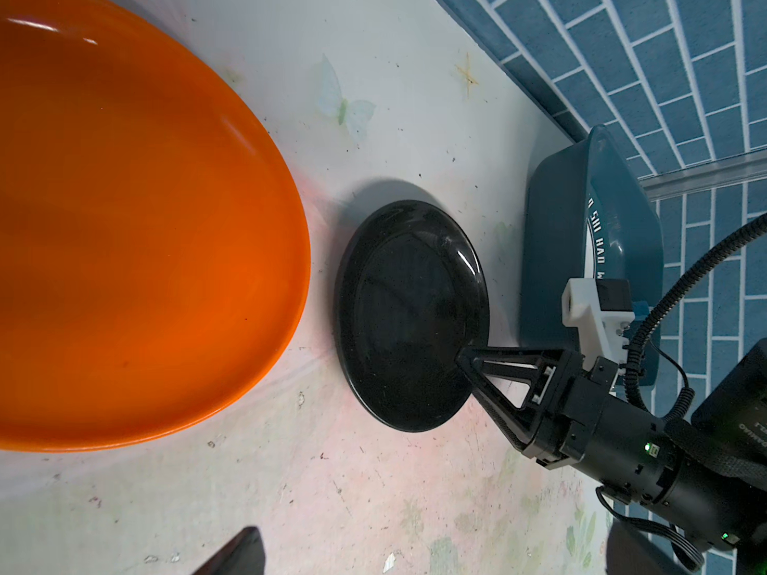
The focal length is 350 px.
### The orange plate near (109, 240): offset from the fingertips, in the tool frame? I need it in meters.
The hand-frame displacement from the fingertips to the orange plate near (109, 240) is 0.130m to the left, 0.056m up and 0.077m forward.

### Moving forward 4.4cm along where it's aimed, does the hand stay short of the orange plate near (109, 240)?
yep

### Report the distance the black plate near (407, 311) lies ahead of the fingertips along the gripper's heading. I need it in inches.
The remaining forward travel before the fingers are even with the black plate near (407, 311) is 6.6in.

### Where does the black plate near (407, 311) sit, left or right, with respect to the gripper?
To grasp the black plate near (407, 311), the jaws have to slide left.

